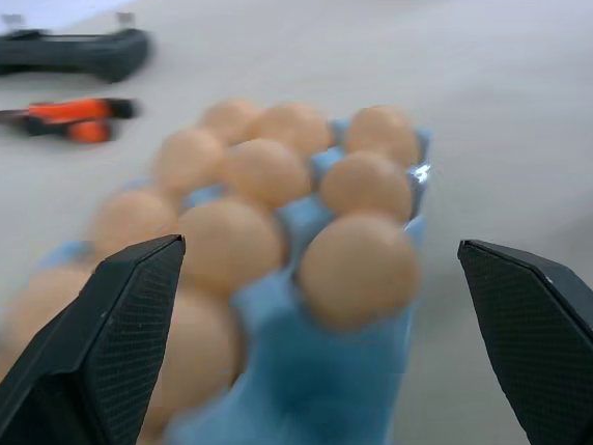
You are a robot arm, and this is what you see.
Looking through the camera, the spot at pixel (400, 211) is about 6.8 in away.
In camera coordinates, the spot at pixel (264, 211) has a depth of 6.7 in.
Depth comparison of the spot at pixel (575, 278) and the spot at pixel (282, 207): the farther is the spot at pixel (282, 207).
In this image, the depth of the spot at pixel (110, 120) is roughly 14.6 in.
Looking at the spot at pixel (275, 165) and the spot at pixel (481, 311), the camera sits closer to the spot at pixel (481, 311).
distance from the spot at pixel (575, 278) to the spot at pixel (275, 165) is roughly 5.3 in
